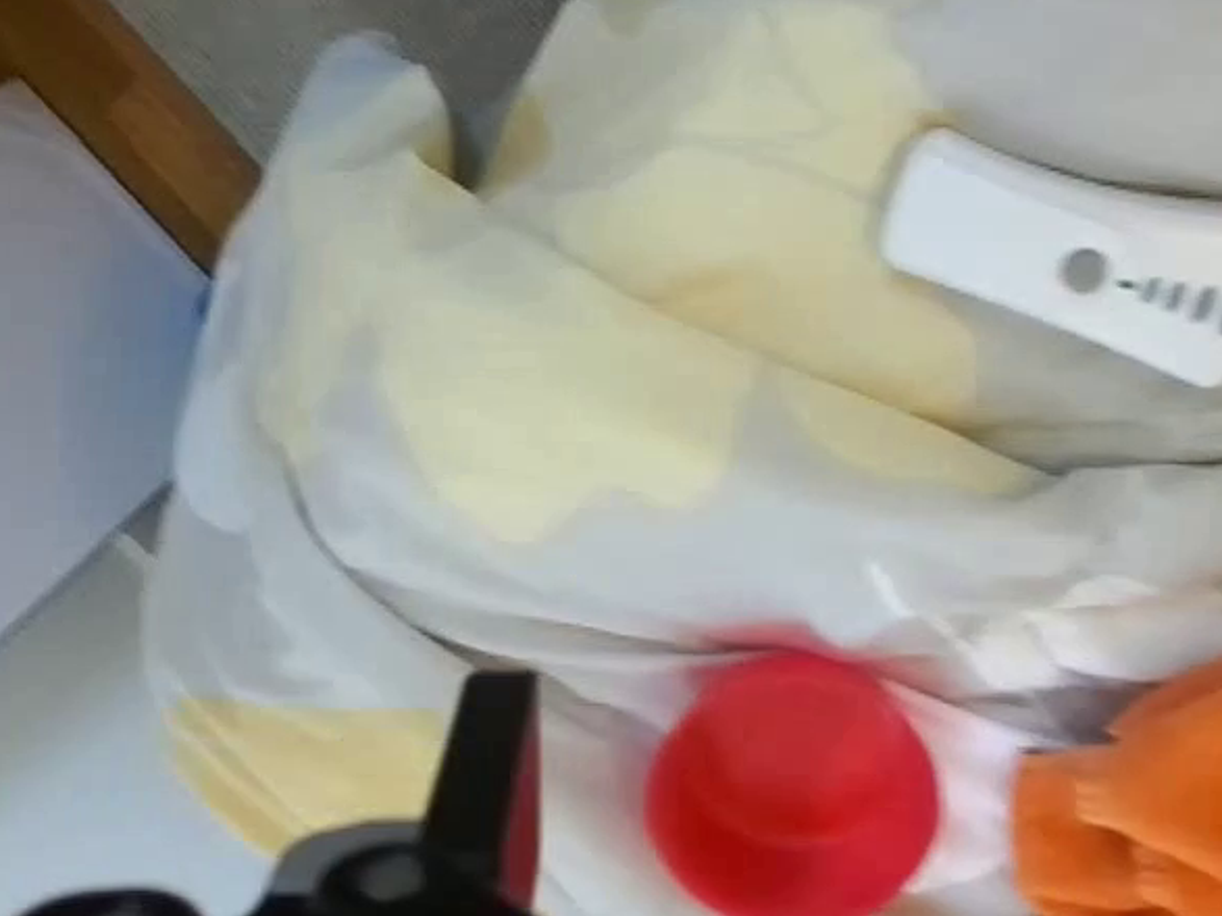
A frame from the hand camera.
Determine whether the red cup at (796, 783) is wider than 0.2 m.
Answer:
Nope.
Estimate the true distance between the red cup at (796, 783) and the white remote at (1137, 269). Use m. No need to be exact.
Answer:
0.25
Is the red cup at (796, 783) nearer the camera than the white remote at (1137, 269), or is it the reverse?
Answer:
white remote
